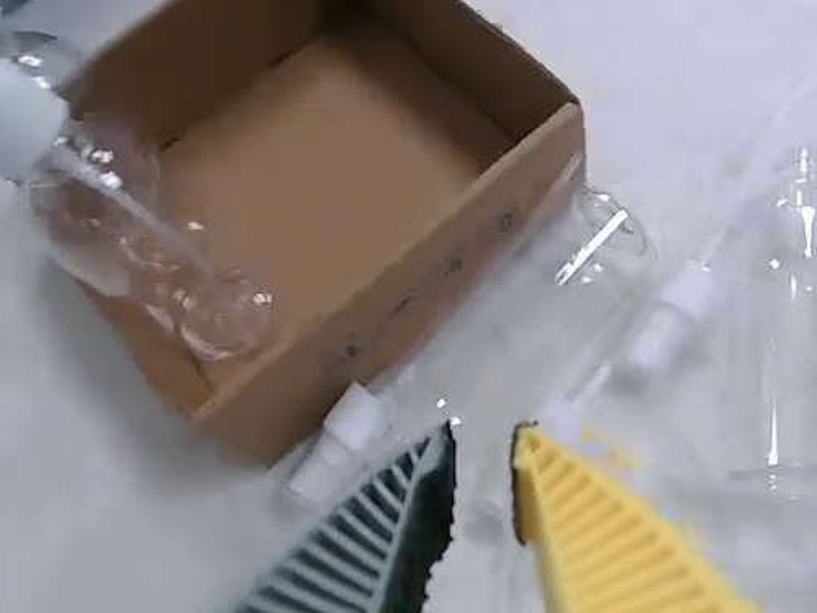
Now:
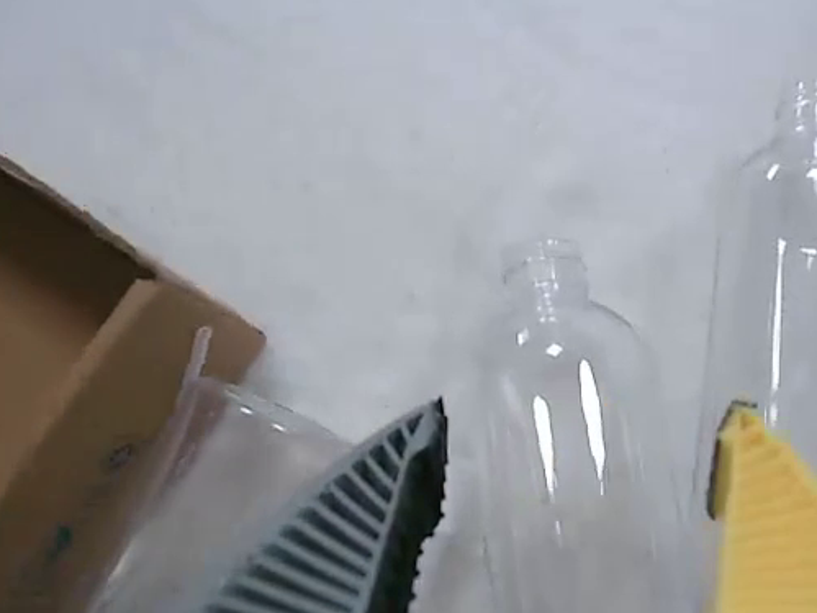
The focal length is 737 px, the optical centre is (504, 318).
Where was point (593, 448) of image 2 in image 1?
[787, 290]
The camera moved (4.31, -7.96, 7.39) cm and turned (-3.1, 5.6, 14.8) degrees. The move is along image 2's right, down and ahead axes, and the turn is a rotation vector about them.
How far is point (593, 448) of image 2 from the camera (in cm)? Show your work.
Match in image 1: (787, 290)
Lens distortion: small
Corrected for the turn = (787, 290) rotated by (3.1, -5.6, -14.8) degrees = (688, 191)
Disparity in y = 191 − 448 = -257 px
Pixels from centre = 191 − 318 = -127 px
Depth = (focal length × move down − pixels from centre × move ahead) ÷ disparity = (737 × (-7.96) − (-127) × 7.39) ÷ (-257) = (-5866.52 − (-938.53)) ÷ (-257) = -4927.99 ÷ (-257) = 19.2 cm
